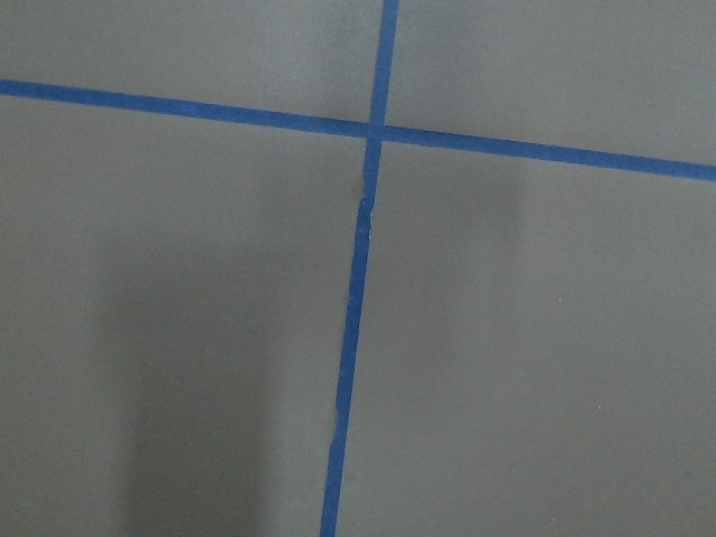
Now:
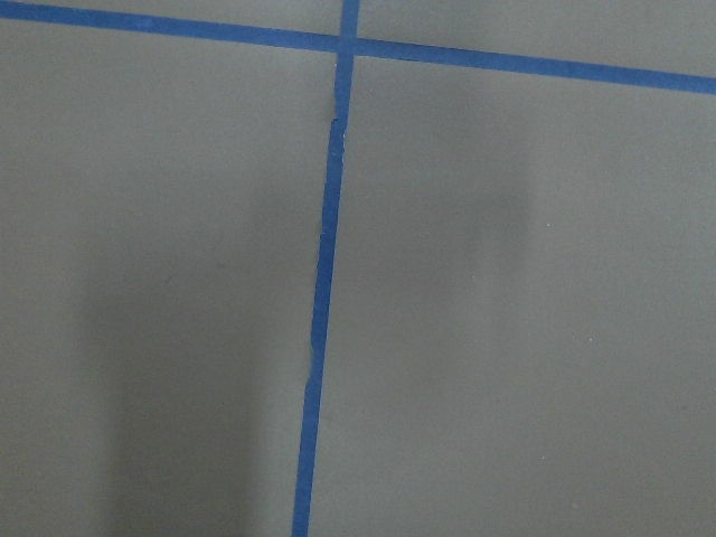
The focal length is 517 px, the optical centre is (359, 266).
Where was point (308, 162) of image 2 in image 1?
[337, 238]
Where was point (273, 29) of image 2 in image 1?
[308, 116]
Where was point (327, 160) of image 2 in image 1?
[354, 236]
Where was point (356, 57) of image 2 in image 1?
[383, 143]
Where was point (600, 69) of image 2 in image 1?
[608, 157]
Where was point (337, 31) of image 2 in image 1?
[366, 119]
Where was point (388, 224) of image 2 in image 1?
[411, 296]
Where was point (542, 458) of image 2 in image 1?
[553, 522]
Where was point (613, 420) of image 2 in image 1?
[621, 486]
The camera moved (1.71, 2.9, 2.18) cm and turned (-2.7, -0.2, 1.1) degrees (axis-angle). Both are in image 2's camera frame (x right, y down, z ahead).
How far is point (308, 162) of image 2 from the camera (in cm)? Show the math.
In image 1: (337, 238)
Lens distortion: small
Corrected for the turn = (337, 238) rotated by (2.7, 0.2, -1.1) degrees = (338, 214)
Parallax in y = 214 - 162 = 52 px
Pixels from centre = 214 - 266 = -52 px
Depth = (focal length * move down - pixels from centre * move ahead) / parallax = (517 * 2.9 - (-52) * 2.18) / 52 = (1499.3 - (-113.36)) / 52 = 1612.66 / 52 = 31.0 cm
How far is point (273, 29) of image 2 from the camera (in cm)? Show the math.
In image 1: (308, 116)
Lens distortion: small
Corrected for the turn = (308, 116) rotated by (2.7, 0.2, -1.1) degrees = (306, 90)
Parallax in y = 90 - 29 = 61 px
Pixels from centre = 90 - 266 = -176 px
Depth = (focal length * move down - pixels from centre * move ahead) / parallax = (517 * 2.9 - (-176) * 2.18) / 61 = (1499.3 - (-383.68)) / 61 = 1882.98 / 61 = 30.9 cm
